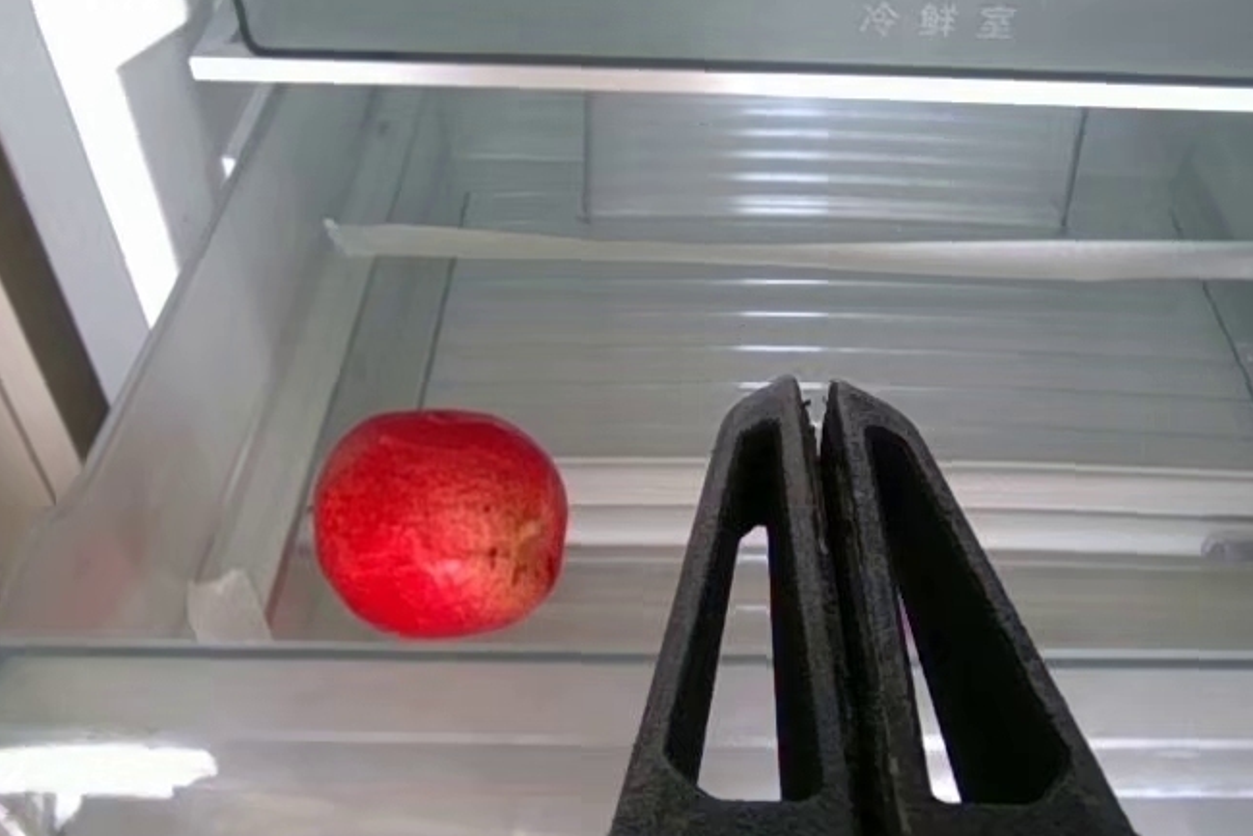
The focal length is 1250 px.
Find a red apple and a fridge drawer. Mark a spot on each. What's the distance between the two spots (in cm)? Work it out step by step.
Red apple: at (441, 522), depth ≈ 42.9 cm
Fridge drawer: at (501, 769), depth ≈ 30.3 cm
Difference across the image ≈ 6.8 cm
Depth difference = 42.9 - 30.3 = 12.6 cm
Straight-line distance = √(difference across the image² + depth difference²) = √(6.8² + 12.6²) = 14.3 cm
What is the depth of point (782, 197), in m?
0.590
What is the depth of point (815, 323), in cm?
56.6
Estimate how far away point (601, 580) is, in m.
0.470
